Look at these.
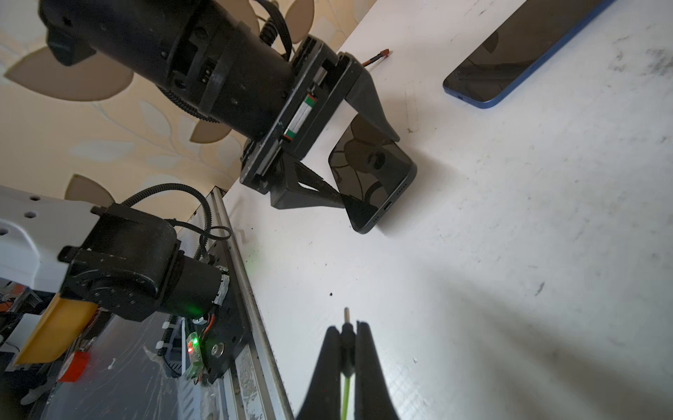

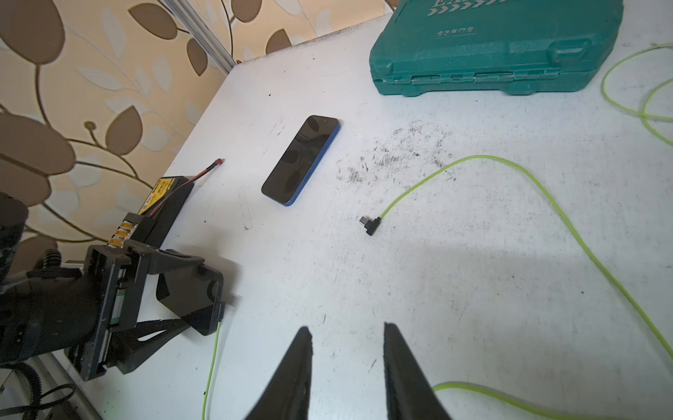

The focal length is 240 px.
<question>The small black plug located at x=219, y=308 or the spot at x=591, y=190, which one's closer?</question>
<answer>The spot at x=591, y=190.</answer>
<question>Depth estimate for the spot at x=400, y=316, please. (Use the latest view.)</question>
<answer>213 millimetres.</answer>
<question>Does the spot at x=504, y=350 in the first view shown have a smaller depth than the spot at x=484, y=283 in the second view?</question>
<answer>Yes.</answer>
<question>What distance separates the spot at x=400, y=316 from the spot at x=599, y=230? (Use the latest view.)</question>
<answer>168 millimetres.</answer>
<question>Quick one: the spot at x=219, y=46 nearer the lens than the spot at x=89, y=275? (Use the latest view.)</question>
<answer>No.</answer>
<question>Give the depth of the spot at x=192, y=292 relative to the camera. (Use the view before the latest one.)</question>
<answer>265 millimetres.</answer>
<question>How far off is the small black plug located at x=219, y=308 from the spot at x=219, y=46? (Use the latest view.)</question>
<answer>665 millimetres.</answer>
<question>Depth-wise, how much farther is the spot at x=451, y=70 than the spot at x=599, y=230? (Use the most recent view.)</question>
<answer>87 millimetres.</answer>
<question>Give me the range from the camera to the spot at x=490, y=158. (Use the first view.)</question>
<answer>187 millimetres.</answer>
